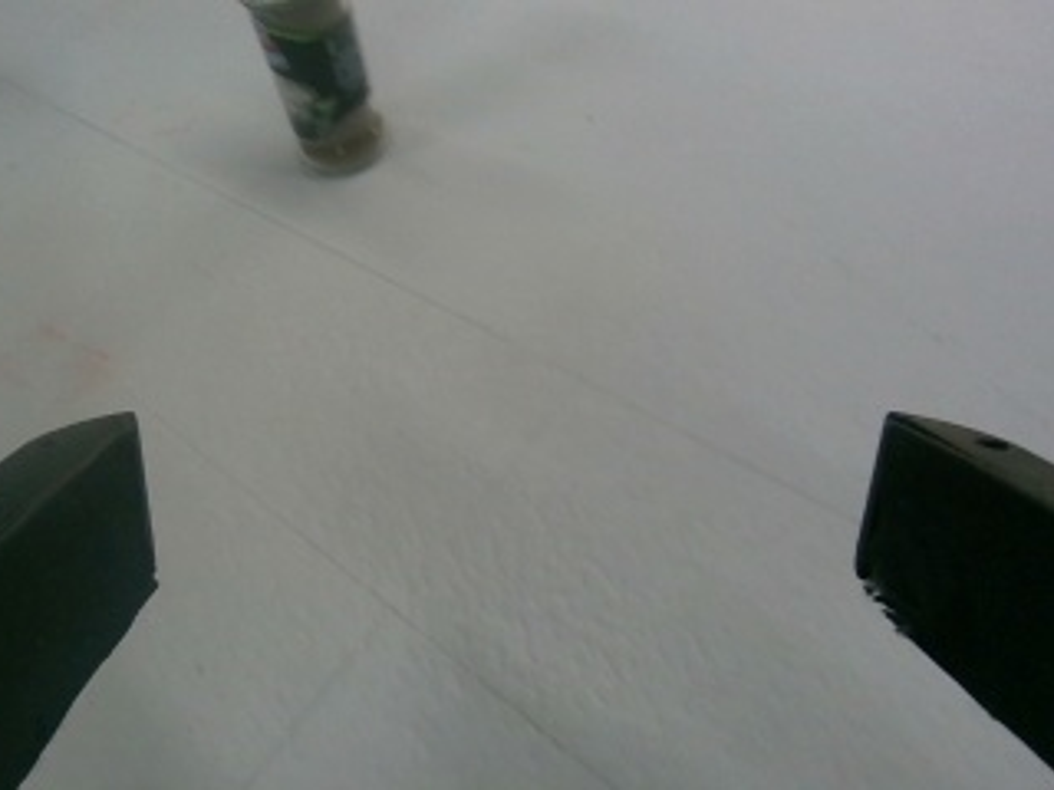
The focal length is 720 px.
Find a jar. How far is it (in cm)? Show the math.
Position in the image: (317, 80)
Endpoints: (280, 93), (363, 60)
Size in pixels = √((363 - 280)² + (93 - 60)²) = 89 px
Real size ≈ 3.5 cm
Depth = focal length × real size / size in pixels = 720 × 3.5 / 89 = 28.3 cm
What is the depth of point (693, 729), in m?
0.17
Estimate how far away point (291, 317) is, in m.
0.27
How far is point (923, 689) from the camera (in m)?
0.17
